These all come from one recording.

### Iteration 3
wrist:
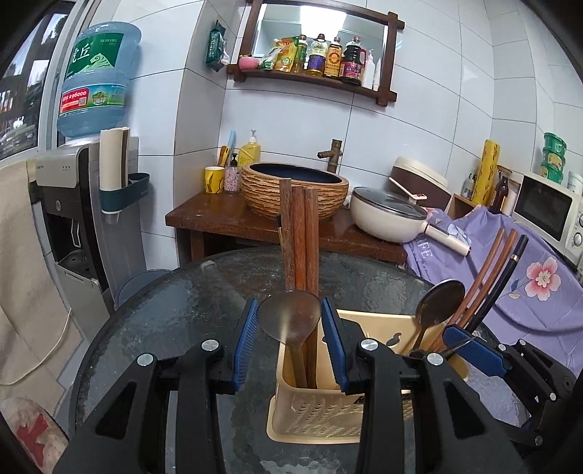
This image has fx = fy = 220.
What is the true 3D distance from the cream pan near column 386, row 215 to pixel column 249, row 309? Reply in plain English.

roughly 616 mm

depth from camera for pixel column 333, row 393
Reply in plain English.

Pixel column 333, row 393 sits about 100 mm away.

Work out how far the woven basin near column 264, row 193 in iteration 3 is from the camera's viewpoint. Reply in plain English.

Depth: 650 mm.

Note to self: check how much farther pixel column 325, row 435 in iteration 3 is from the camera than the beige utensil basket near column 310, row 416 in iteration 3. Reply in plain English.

Approximately 36 mm.


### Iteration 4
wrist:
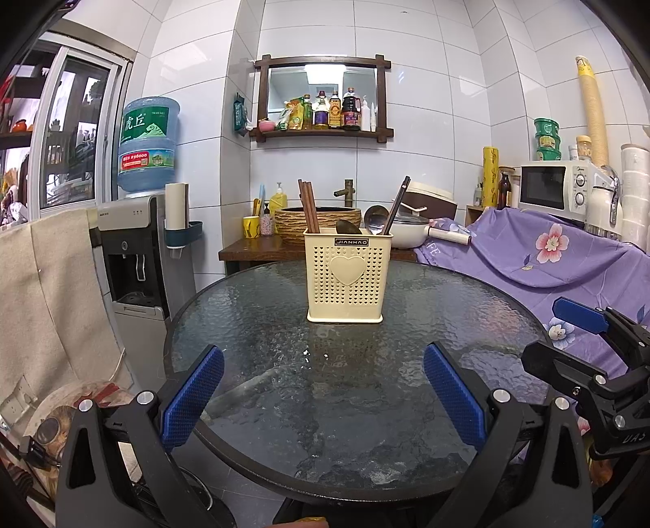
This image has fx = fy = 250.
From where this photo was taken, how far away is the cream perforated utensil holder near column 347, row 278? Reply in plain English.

The cream perforated utensil holder near column 347, row 278 sits about 405 mm away.

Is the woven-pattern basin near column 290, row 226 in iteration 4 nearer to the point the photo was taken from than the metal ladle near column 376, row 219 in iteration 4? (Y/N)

N

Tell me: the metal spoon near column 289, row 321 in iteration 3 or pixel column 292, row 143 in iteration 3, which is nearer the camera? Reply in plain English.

It looks like the metal spoon near column 289, row 321 in iteration 3 is nearer.

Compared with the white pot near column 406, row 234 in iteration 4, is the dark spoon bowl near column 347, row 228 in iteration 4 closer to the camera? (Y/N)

Y

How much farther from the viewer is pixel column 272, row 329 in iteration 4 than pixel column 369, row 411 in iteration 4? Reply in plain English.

Around 170 mm, I think.

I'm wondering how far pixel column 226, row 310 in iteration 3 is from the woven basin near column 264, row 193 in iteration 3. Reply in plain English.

About 402 mm.

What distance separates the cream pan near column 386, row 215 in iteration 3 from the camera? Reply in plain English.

Approximately 629 mm.

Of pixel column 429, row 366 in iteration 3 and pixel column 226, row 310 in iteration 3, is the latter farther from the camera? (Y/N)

Y

